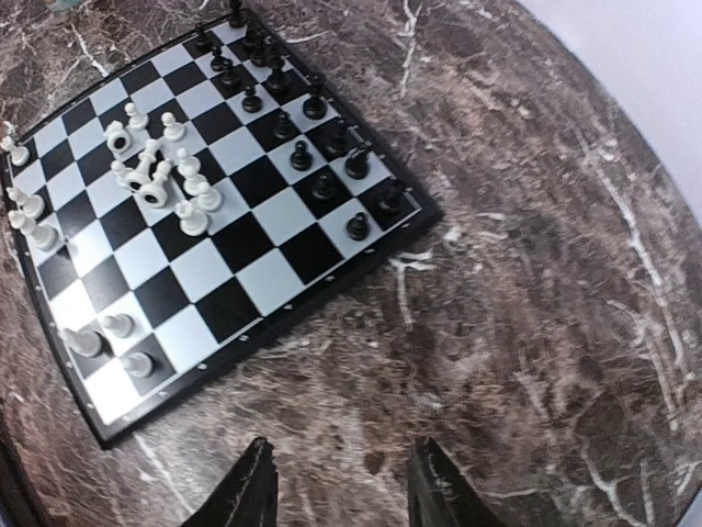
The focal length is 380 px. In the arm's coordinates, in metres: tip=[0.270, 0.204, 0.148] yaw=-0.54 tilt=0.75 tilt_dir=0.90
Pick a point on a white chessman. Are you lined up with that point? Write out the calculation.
White chessman: pixel (33, 203)
Spot straight below the gripper: (318, 410)
Gap right in the image ≈ -0.222 m
Gap up in the image ≈ 0.131 m
Image right, in the arm's axes = (cos(yaw), sin(yaw)) = (cos(-0.54), sin(-0.54)) = (0.858, -0.514)
Image up, in the arm's axes = (-sin(yaw), cos(yaw)) = (0.514, 0.858)
Move = gap right × image right + gap up × image up = -0.222 × (0.858, -0.514) + 0.131 × (0.514, 0.858) = (-0.123, 0.227) m
Target = tip + move = (0.270, 0.204) + (-0.123, 0.227) = (0.147, 0.431) m
Distance to move = √((-0.123)² + 0.227²) = 0.258 m
Lined up (within 0.02 m)? 0.258 ≥ 0.02, so no
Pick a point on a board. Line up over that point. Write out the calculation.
Board: pixel (213, 296)
Spot straight below the gripper: (318, 410)
Gap right in the image ≈ -0.066 m
Gap up in the image ≈ 0.069 m
Image right, in the arm's axes = (cos(yaw), sin(yaw)) = (cos(-0.54), sin(-0.54)) = (0.858, -0.514)
Image up, in the arm's axes = (-sin(yaw), cos(yaw)) = (0.514, 0.858)
Move = gap right × image right + gap up × image up = -0.066 × (0.858, -0.514) + 0.069 × (0.514, 0.858) = (-0.021, 0.093) m
Target = tip + move = (0.270, 0.204) + (-0.021, 0.093) = (0.249, 0.297) m
Distance to move = √((-0.021)² + 0.093²) = 0.095 m
Already lined up (within 0.02 m)? 0.095 ≥ 0.02, so no
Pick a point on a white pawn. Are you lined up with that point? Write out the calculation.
White pawn: pixel (193, 220)
Spot straight below the gripper: (318, 410)
Gap right in the image ≈ -0.081 m
Gap up in the image ≈ 0.115 m
Image right, in the arm's axes = (cos(yaw), sin(yaw)) = (cos(-0.54), sin(-0.54)) = (0.858, -0.514)
Image up, in the arm's axes = (-sin(yaw), cos(yaw)) = (0.514, 0.858)
Move = gap right × image right + gap up × image up = -0.081 × (0.858, -0.514) + 0.115 × (0.514, 0.858) = (-0.010, 0.140) m
Target = tip + move = (0.270, 0.204) + (-0.010, 0.140) = (0.260, 0.344) m
Distance to move = √((-0.010)² + 0.140²) = 0.140 m
Lined up (within 0.02 m)? 0.140 ≥ 0.02, so no
